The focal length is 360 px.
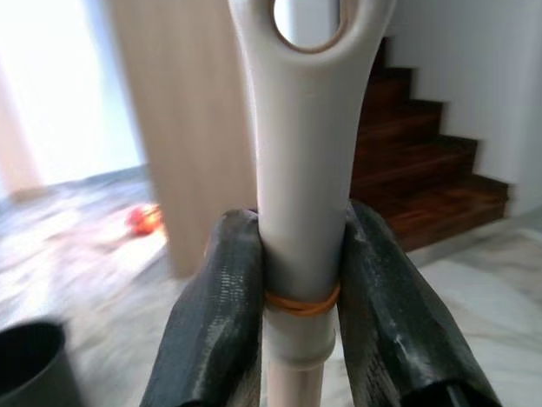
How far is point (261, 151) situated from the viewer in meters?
0.07

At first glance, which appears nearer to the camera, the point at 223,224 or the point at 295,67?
the point at 295,67

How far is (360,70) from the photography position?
0.208ft

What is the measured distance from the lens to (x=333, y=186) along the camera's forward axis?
0.231 feet

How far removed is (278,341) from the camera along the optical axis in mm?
93

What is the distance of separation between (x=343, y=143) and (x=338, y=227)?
19 millimetres

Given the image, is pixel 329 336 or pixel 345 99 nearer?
pixel 345 99

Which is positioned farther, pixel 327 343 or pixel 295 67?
pixel 327 343

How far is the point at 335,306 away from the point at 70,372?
1043mm

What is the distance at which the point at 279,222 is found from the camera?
0.07 metres

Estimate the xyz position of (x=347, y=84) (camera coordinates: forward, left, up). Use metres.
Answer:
(0.063, -0.014, 0.021)

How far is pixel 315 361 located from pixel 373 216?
0.150 ft

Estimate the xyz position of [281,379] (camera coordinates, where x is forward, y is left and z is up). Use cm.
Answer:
(10.6, -0.3, -5.3)

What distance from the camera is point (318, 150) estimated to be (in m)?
0.07

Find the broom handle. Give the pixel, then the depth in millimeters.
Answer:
(301, 194), 69 millimeters

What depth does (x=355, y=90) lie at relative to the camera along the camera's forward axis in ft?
0.21

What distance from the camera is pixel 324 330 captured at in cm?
9.0
